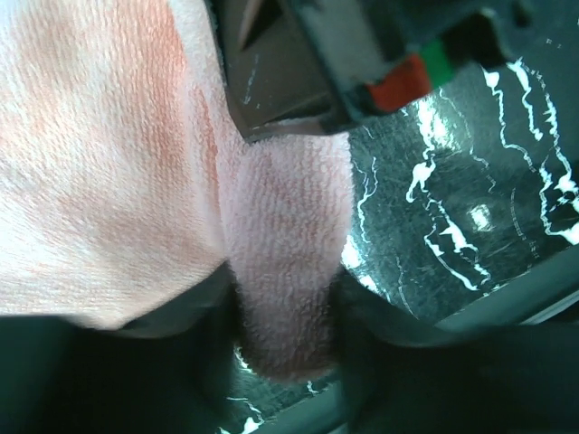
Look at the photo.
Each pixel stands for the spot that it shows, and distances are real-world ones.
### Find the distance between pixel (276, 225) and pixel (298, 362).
4.8 centimeters

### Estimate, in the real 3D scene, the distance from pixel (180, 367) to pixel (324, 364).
6.5 centimeters

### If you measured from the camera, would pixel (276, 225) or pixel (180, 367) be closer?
pixel (180, 367)

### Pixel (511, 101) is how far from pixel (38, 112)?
21.5 centimeters

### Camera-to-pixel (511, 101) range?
17.5 centimeters

